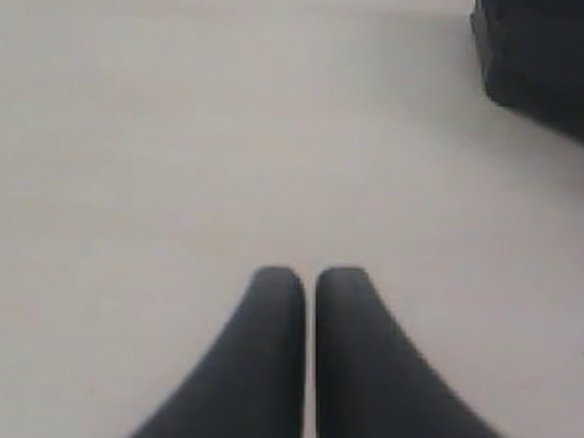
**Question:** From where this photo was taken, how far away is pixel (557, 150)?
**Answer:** Estimated at 0.496 m.

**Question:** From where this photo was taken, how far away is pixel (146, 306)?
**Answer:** Estimated at 0.396 m.

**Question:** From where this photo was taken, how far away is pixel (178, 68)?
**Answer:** Estimated at 0.546 m.

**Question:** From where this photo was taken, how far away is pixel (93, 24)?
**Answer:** Estimated at 0.580 m.

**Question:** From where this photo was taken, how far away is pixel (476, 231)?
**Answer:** Estimated at 0.441 m.

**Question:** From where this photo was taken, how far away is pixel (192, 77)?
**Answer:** Estimated at 0.537 m.

